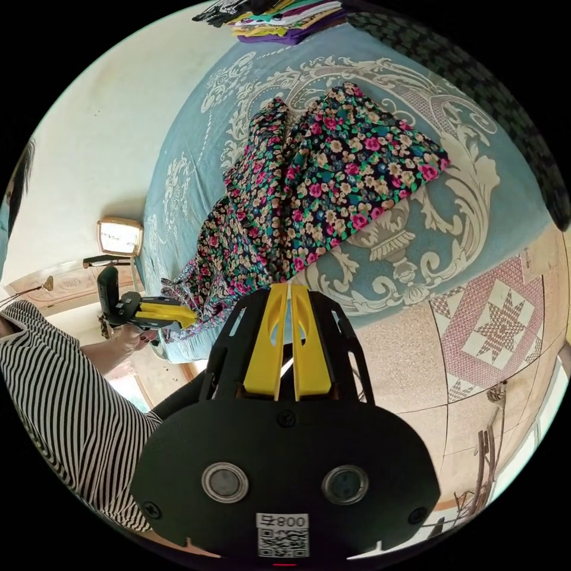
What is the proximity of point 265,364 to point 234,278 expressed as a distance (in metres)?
0.184

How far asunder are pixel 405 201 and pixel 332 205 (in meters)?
0.066

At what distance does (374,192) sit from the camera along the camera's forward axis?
11.7 cm

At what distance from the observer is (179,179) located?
375 millimetres

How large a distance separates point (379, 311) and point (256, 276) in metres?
0.146

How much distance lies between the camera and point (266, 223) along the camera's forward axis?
179 mm

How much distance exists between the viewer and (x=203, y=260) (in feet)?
0.961

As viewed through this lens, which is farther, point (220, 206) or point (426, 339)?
point (426, 339)

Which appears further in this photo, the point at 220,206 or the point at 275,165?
the point at 220,206

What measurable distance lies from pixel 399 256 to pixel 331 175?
9.8 centimetres

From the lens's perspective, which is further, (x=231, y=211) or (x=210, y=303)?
(x=210, y=303)

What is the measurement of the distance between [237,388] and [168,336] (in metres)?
0.781

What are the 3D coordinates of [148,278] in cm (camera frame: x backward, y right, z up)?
(-88.6, -92.6, 7.6)

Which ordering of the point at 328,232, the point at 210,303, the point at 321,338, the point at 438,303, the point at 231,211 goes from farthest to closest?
the point at 438,303 → the point at 210,303 → the point at 231,211 → the point at 328,232 → the point at 321,338

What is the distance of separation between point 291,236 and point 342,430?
169 mm

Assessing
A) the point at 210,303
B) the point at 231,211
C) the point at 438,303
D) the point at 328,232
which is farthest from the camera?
the point at 438,303

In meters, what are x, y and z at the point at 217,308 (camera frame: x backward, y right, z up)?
(-0.285, -0.127, -0.033)

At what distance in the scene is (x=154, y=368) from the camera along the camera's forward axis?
205.2 centimetres

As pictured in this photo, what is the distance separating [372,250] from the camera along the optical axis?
5.22 inches

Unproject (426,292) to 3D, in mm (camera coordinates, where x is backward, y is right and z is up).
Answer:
(-119, 122, -2)

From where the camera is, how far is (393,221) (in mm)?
116

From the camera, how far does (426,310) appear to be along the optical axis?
1.699 ft

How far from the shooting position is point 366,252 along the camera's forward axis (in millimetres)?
136
